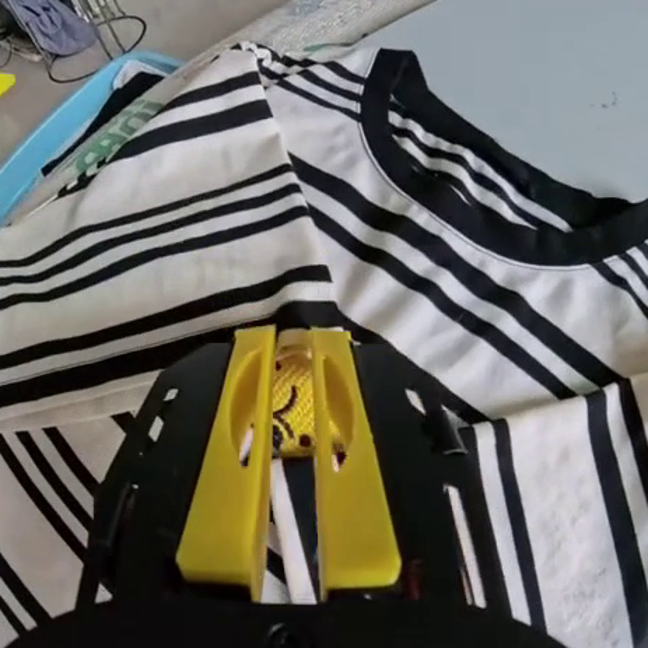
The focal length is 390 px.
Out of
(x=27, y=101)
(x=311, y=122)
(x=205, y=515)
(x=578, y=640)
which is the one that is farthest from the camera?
(x=27, y=101)

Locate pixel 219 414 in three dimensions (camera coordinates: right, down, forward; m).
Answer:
(-0.023, 0.020, 0.084)

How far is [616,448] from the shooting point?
15.9cm

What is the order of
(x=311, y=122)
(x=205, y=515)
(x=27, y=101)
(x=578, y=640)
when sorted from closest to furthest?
(x=205, y=515) < (x=578, y=640) < (x=311, y=122) < (x=27, y=101)

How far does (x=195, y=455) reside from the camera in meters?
0.075

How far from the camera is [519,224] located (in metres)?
0.198

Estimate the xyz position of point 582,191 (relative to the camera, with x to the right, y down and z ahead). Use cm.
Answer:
(16.2, -8.3, 20.9)

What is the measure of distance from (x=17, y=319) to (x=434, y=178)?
255mm

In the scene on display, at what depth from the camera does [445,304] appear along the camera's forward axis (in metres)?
0.185

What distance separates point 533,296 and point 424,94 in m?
0.153

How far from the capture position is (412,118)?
0.231 m

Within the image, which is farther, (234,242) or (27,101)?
(27,101)

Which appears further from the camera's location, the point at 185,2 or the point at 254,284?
the point at 185,2

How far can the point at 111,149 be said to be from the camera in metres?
0.258

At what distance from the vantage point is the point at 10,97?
999 mm

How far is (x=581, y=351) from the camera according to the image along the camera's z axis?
0.583 feet

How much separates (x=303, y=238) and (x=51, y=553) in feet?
0.705

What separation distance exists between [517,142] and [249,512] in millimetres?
260

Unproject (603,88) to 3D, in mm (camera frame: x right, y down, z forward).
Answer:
(237, -196, 249)

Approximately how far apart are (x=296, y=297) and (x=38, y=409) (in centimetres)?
15.2

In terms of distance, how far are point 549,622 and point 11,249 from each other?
38.1 centimetres

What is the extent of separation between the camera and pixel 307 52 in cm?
26.4
